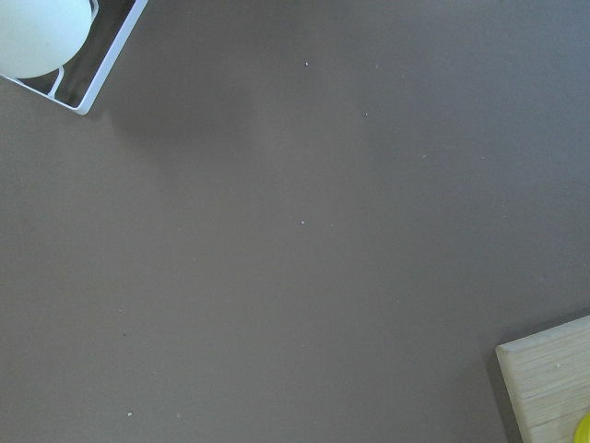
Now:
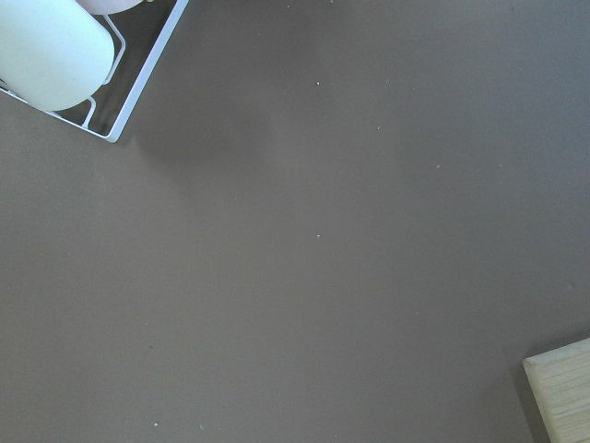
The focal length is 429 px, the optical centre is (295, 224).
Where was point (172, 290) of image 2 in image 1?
[149, 275]
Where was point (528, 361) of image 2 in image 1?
[501, 348]
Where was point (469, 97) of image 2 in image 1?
[457, 87]
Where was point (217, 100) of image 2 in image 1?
[198, 74]
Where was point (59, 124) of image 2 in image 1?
[23, 92]
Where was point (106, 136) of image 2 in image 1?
[76, 107]
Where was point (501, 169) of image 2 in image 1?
[484, 161]
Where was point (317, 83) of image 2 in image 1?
[305, 63]
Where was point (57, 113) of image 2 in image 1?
[21, 80]
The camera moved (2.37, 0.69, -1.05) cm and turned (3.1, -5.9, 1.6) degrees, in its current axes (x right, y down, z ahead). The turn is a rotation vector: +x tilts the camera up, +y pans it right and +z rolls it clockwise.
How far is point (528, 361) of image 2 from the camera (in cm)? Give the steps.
Same point in image 1: (501, 348)
Lens distortion: small
Without the rotation = (501, 348) rotated by (-3.1, 5.9, -1.6) degrees = (567, 375)
Disparity in x = 567 − 528 = 39 px
Pixels from centre = 567 − 295 = 272 px
Depth = (focal length × move right − pixels from centre × move ahead) / disparity = (429 × 2.37 − 272 × (-1.05)) / 39 = (1016.73 − (-285.6)) / 39 = 1302.33 / 39 = 33.4 cm
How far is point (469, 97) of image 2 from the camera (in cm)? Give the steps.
Same point in image 1: (457, 87)
Lens distortion: small
Without the rotation = (457, 87) rotated by (-3.1, 5.9, -1.6) degrees = (503, 101)
Disparity in x = 503 − 469 = 34 px
Pixels from centre = 503 − 295 = 208 px
Depth = (focal length × move right − pixels from centre × move ahead) / disparity = (429 × 2.37 − 208 × (-1.05)) / 34 = (1016.73 − (-218.4)) / 34 = 1235.13 / 34 = 36.3 cm
